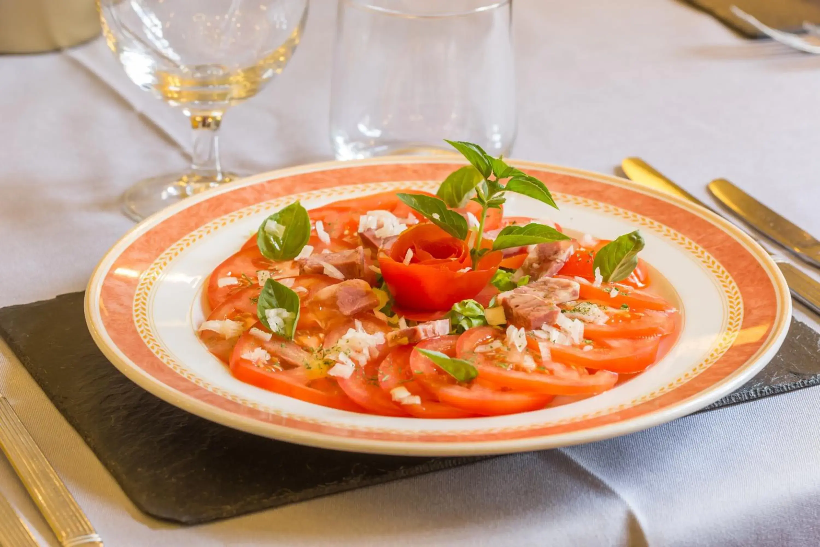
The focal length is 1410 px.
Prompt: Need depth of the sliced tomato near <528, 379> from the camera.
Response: 53.0 cm, roughly.

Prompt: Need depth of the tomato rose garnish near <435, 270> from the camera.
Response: 57.5 cm, roughly.

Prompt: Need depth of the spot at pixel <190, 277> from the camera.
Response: 62.0 cm, roughly.

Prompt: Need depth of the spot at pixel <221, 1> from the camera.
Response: 74.7 cm, roughly.

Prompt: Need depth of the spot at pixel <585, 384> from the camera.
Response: 53.4 cm, roughly.

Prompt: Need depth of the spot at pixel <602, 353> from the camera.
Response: 55.5 cm, roughly.

